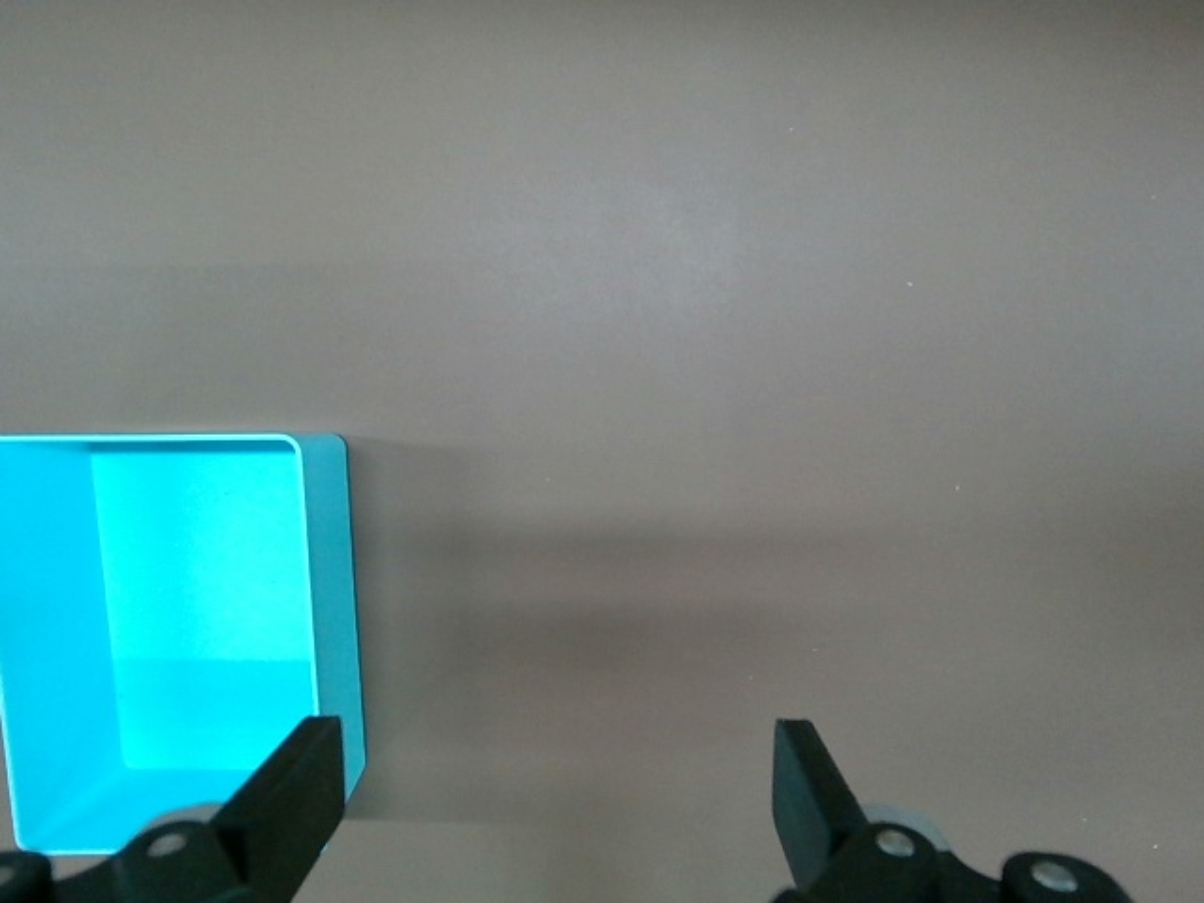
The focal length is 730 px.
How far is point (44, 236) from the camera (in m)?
0.585
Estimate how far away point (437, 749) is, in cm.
64.3
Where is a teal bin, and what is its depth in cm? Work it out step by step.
Location: (177, 582)
Endpoints: (176, 435), (184, 806)
Apparent span = √((184 - 176)² + (806 - 435)²) = 371 px
True span ≈ 31.3 cm
Depth = focal length × true span / apparent span = 730 × 31.3 / 371 = 61.6 cm
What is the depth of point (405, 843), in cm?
65.9
